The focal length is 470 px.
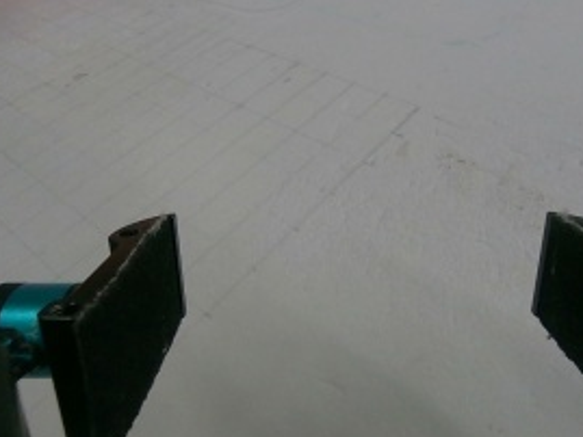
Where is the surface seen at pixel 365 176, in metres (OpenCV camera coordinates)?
(0.032, -0.018, 0.203)

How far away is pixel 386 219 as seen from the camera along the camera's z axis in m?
0.185

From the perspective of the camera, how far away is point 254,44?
0.290 m

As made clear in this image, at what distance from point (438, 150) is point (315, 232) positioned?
71 mm

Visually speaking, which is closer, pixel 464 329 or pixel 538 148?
pixel 464 329

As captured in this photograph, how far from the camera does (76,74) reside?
11.39 inches

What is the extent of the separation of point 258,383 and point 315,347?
2.1cm

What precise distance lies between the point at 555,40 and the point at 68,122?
272 mm

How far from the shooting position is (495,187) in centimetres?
19.0

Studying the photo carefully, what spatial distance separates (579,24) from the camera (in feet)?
0.872

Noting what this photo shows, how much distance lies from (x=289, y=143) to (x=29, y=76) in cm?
18.1

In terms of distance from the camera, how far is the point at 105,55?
0.301 meters

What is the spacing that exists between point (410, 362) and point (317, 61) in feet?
0.603

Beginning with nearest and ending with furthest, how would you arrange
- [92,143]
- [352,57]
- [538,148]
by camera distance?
[538,148], [92,143], [352,57]

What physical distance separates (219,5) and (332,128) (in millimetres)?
166

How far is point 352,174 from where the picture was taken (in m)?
0.205

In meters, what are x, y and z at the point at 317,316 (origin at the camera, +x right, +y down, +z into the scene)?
(0.009, 0.034, 0.160)

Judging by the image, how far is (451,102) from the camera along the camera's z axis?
23.0 centimetres

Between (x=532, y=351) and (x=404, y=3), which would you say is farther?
(x=404, y=3)

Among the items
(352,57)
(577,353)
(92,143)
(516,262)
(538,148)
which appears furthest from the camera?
(352,57)

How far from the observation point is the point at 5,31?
0.340m

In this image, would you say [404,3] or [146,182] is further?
[404,3]

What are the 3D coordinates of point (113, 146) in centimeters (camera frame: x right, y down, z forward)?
(-8.8, -3.6, 23.7)
